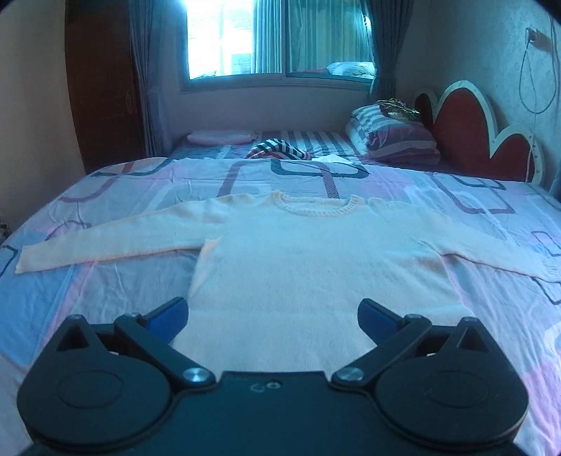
Query: How far is the patterned bedsheet near x=105, y=288 located from the cream sweater near x=316, y=260, in millimeters? Leave out the unit.
Result: 305
Query: delta depth pixel x=114, y=123 vs the cream sweater near x=316, y=260, in millimeters? Leave out the unit.
Result: 1545
Query: How far from the camera would you say pixel x=263, y=54 is, in millimeters? Leave out the unit.
Result: 1821
Query: Estimate the distance from the camera to the patterned bedsheet near x=105, y=288. In millimeters, please. Leave out the unit.
Result: 310
Query: So how far away from us is pixel x=338, y=404 in this picture, in millimeters? Leave out the unit.
Result: 50
Query: Give me the range from the camera to pixel x=483, y=125. In millimeters, please. Leave out the unit.
Result: 1043
